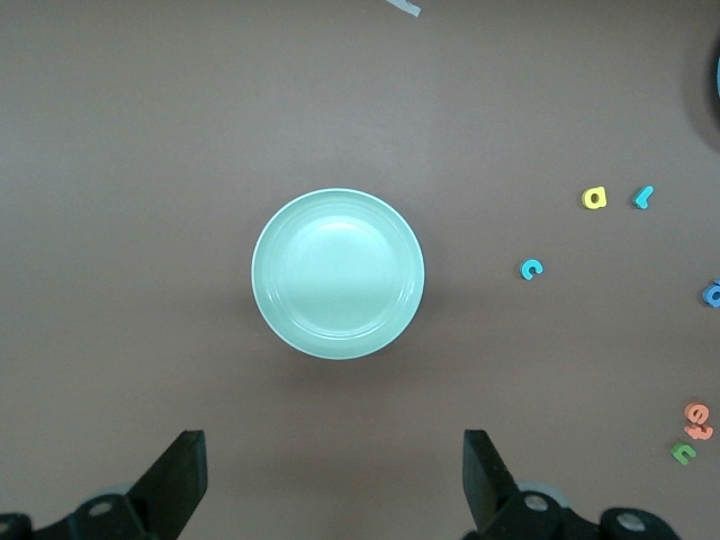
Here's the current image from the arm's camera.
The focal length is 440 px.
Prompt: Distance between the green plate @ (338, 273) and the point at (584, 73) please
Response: 36.7cm

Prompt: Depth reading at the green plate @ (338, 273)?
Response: 51.9cm

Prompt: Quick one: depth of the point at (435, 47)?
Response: 49.2cm

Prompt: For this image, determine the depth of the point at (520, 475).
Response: 56.2cm

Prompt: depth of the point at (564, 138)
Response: 50.8cm

